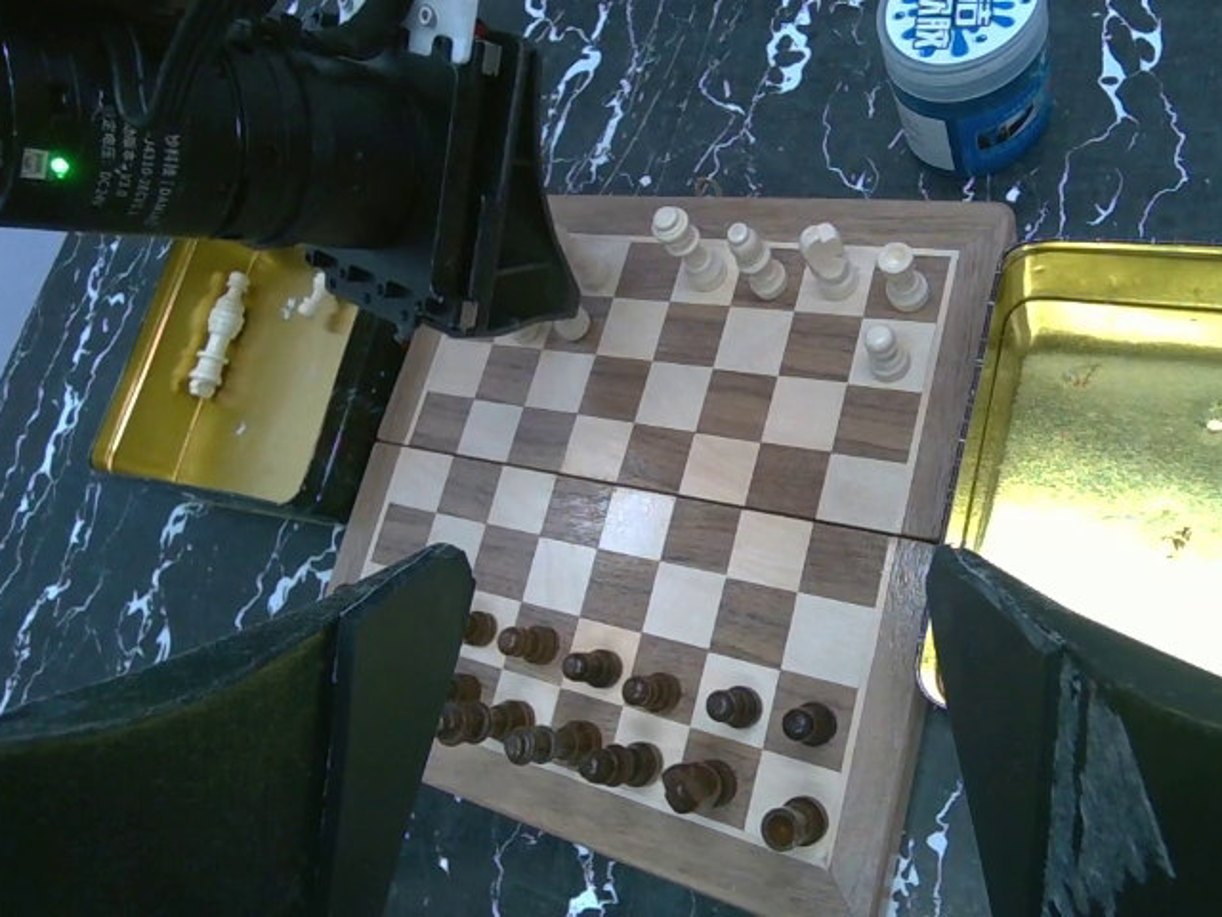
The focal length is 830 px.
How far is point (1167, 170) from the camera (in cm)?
34.1
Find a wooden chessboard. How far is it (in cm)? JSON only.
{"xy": [653, 467], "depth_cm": 35.8}
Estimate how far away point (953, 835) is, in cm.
30.0
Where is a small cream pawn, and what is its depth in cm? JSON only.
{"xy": [905, 281], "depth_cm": 31.7}
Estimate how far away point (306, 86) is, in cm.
22.4
